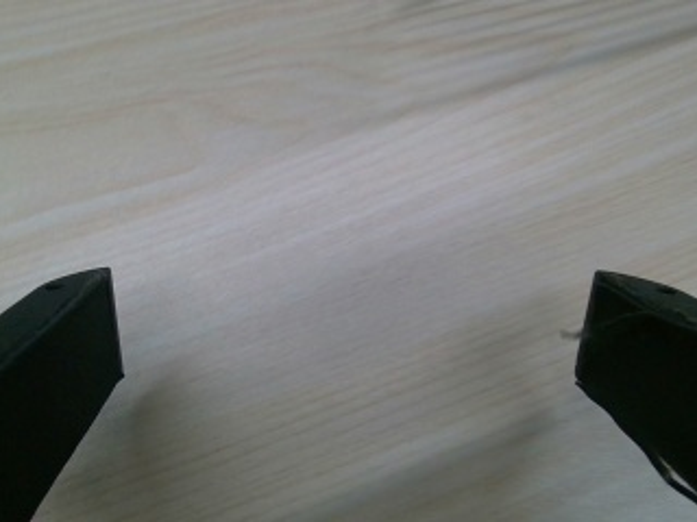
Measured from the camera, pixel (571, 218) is 14 centimetres away.
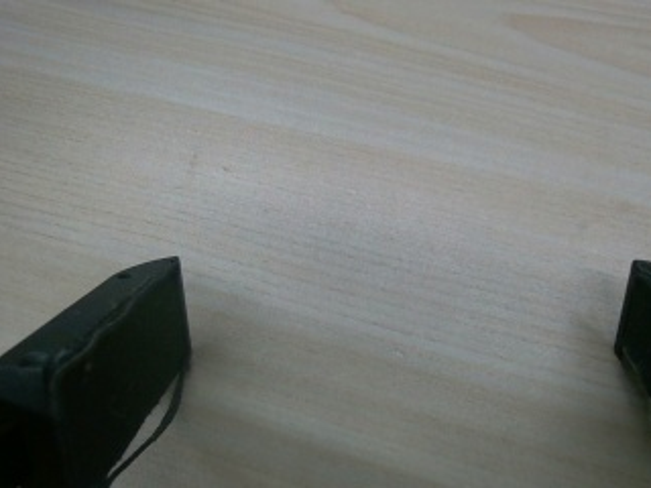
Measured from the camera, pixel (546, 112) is 12 centimetres away.
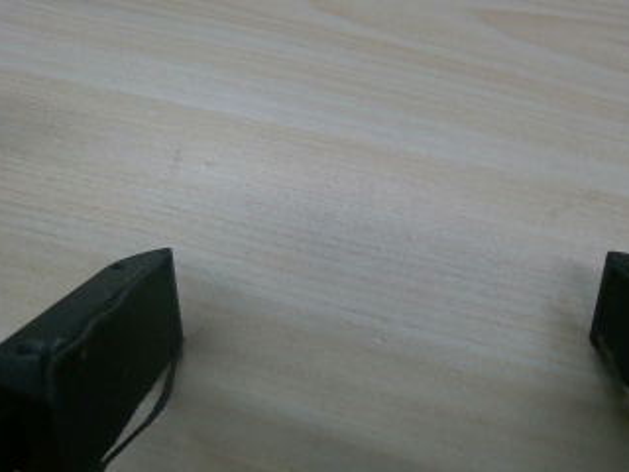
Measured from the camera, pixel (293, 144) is 12 centimetres away.
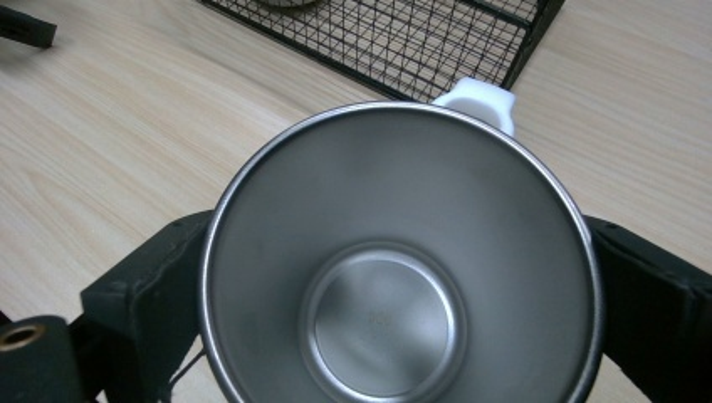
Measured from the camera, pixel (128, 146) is 27 centimetres away.
